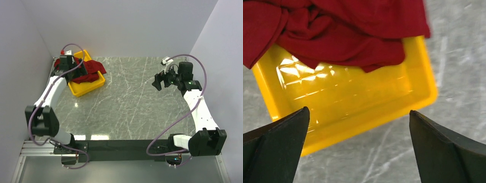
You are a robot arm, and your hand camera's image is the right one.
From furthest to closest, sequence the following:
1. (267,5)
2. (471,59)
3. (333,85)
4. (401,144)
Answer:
1. (471,59)
2. (401,144)
3. (333,85)
4. (267,5)

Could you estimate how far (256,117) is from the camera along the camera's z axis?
0.940ft

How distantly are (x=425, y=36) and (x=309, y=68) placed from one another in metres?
0.222

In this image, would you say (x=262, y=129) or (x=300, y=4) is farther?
(x=300, y=4)

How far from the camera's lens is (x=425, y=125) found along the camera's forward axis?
109 millimetres

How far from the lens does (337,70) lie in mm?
310

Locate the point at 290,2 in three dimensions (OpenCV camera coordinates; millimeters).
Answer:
(-97, -116, 233)

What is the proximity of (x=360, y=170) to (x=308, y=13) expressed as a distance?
10.91 inches

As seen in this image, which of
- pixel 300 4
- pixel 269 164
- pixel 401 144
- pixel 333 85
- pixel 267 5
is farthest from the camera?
pixel 401 144

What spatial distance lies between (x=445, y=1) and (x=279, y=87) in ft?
1.145

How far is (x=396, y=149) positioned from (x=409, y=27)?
22.4 cm

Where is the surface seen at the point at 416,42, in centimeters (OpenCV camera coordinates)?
(8.2, -7.7, 28.0)

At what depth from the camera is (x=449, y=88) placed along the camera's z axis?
367 millimetres

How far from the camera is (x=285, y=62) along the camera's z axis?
0.289 metres

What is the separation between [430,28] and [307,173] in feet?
1.153

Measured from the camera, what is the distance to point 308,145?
0.251 metres

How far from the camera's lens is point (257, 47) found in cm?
22.1

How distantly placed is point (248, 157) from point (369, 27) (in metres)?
0.226

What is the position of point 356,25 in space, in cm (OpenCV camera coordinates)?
(-1.2, -9.5, 25.9)

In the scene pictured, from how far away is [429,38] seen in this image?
0.350 metres

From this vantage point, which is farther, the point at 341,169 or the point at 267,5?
the point at 341,169

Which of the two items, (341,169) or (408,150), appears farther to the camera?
(408,150)

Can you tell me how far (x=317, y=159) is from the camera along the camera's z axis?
31.3cm
